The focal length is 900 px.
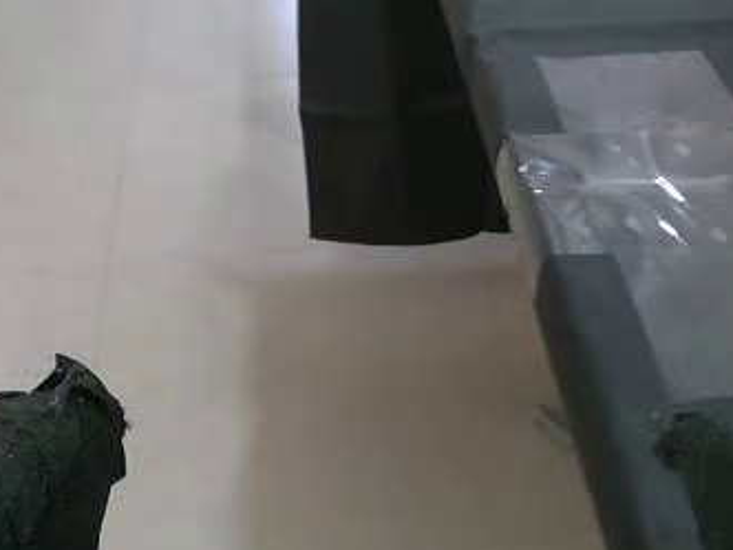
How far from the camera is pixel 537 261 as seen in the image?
0.24m

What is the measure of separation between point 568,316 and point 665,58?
13.7cm

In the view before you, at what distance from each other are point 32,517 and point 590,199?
21.1cm

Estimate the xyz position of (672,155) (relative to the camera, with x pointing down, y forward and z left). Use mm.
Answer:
(-35, 274, -92)

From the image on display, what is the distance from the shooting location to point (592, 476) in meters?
0.20

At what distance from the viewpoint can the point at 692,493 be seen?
99mm

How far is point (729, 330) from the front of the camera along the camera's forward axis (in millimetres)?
219

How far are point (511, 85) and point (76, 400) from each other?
24.5 centimetres

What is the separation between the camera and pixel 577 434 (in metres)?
0.21

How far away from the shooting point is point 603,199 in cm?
25.8

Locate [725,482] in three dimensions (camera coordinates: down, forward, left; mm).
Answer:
(21, 91, -36)

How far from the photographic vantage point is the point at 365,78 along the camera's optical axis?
0.93 meters

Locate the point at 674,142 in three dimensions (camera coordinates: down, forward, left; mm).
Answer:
(-40, 279, -94)

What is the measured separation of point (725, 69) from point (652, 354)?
0.14 metres

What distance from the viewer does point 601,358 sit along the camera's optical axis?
0.698ft

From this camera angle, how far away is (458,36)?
0.36 m
